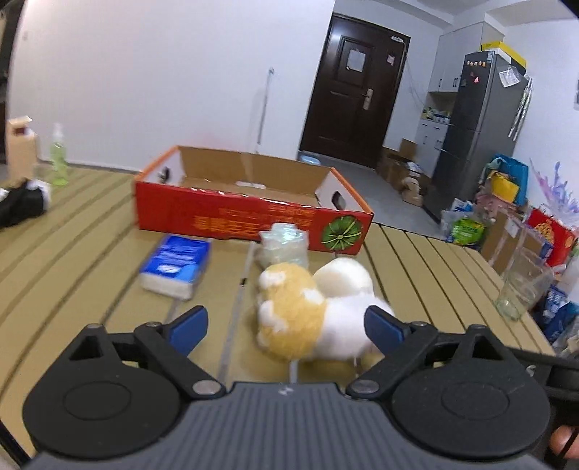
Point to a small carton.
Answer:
[18,145]

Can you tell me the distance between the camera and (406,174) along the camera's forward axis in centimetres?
288.1

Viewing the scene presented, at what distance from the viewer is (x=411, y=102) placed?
3189 mm

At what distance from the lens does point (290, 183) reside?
56.0 centimetres

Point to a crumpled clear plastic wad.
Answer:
(284, 244)

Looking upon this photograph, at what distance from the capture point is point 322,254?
38.3cm

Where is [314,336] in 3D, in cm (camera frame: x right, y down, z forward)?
(2.1, 7.2, 19.7)

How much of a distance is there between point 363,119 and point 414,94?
897mm

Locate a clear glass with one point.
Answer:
[521, 286]

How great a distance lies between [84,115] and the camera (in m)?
1.424

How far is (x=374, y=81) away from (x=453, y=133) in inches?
62.95

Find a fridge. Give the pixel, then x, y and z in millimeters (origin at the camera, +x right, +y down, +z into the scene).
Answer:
[478,134], at (1628, -919, 1730)

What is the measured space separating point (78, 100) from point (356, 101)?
10.826 feet

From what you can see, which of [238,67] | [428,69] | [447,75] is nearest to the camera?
[238,67]

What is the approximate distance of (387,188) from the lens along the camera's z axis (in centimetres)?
297.3

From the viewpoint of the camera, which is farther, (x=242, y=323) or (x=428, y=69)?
(x=428, y=69)

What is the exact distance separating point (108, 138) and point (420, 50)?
12.991ft

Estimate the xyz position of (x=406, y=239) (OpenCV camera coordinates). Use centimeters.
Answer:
(23.7, -0.5, 49.9)

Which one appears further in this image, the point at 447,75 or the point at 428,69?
the point at 428,69

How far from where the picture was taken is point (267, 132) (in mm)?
1487

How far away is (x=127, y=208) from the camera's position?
0.385 metres

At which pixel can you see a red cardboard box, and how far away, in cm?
[250, 221], 35.0 cm

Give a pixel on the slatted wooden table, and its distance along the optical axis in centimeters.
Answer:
(72, 253), 26.2 centimeters
